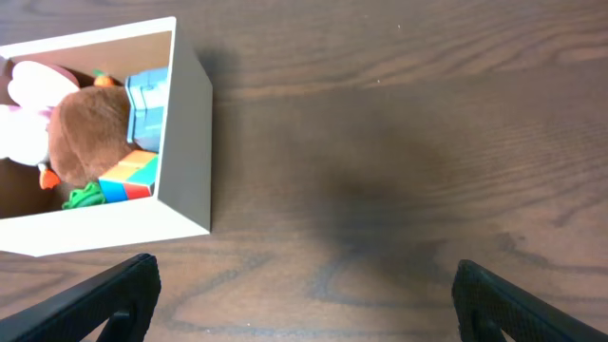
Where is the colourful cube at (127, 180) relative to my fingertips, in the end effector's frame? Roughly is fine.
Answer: left: 143 mm, down: 42 mm and forward: 152 mm
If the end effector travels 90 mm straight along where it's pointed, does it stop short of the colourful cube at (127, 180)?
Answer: yep
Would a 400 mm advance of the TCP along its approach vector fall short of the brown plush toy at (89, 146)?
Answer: nope
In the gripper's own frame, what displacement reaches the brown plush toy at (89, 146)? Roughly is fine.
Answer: left: 185 mm, down: 21 mm and forward: 177 mm
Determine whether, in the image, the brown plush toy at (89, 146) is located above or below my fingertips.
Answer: above
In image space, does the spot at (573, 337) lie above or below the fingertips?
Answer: below
